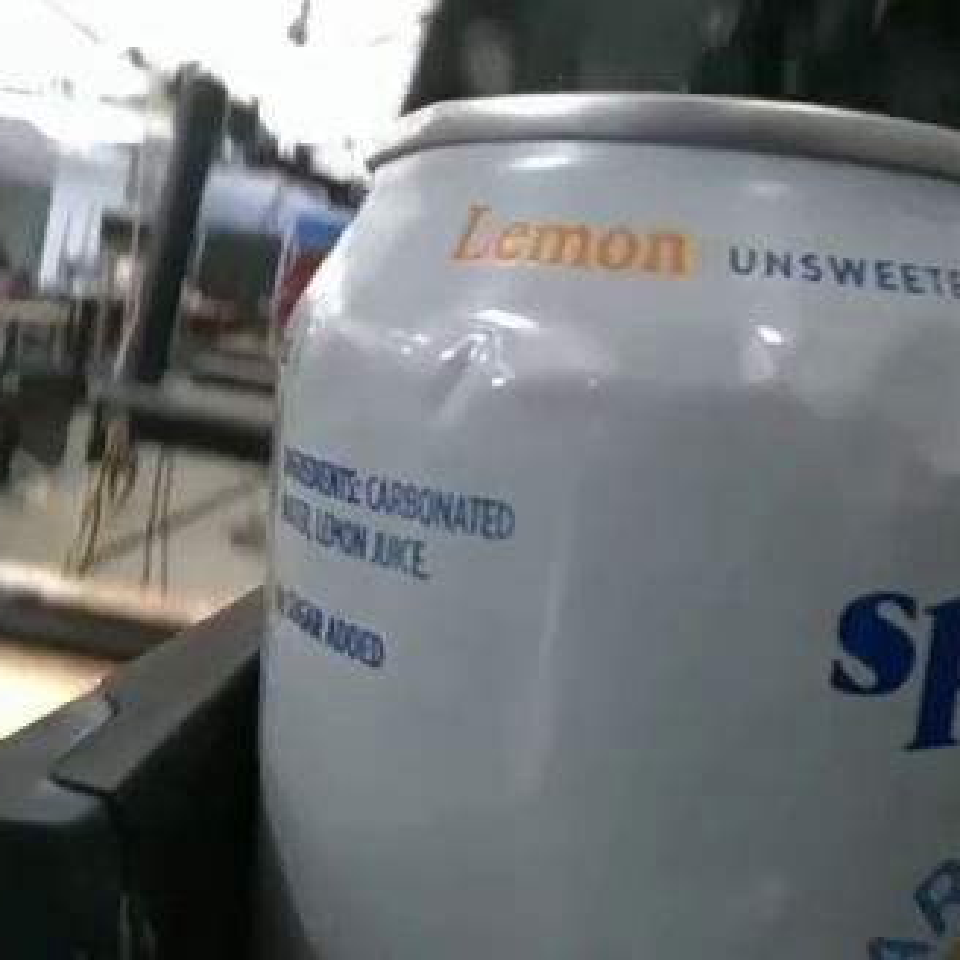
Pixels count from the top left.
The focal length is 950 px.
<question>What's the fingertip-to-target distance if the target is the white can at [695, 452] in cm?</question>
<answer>5.9 centimeters</answer>
